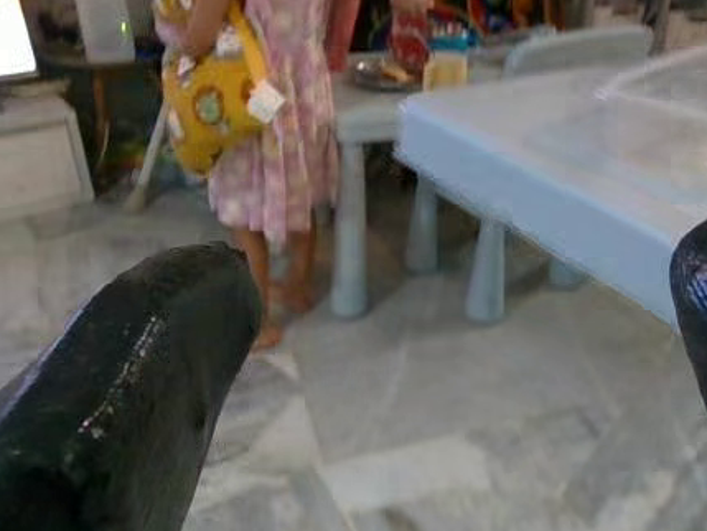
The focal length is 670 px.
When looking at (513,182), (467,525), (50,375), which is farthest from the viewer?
(467,525)

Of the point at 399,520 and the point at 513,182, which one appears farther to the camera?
the point at 399,520

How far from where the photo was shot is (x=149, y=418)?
0.070 m

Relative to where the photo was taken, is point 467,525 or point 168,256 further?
point 467,525

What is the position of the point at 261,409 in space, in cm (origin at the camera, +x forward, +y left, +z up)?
(123.7, 16.4, -25.9)

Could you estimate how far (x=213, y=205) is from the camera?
1294 millimetres

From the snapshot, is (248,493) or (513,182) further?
(248,493)

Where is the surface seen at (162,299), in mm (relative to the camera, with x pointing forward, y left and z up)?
(77, 21, -4)

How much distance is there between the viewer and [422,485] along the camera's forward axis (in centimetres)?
108.8

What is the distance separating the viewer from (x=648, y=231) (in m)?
0.297

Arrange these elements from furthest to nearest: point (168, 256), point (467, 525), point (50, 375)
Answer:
point (467, 525) → point (168, 256) → point (50, 375)

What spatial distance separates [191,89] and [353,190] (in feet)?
1.220

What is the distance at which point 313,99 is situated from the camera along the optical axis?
1.218 meters

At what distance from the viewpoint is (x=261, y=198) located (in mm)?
1255

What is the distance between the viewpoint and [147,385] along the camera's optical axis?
7.0 centimetres

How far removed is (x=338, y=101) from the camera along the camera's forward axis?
1337 millimetres

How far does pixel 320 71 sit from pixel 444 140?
33.38 inches

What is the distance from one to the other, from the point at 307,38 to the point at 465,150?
0.841 meters

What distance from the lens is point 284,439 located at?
117.7 centimetres

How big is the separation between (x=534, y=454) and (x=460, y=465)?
0.130m

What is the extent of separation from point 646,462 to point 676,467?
4.7 cm

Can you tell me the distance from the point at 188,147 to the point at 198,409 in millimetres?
1145

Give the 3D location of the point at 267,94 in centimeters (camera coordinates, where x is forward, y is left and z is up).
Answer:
(105.9, 13.5, 27.0)
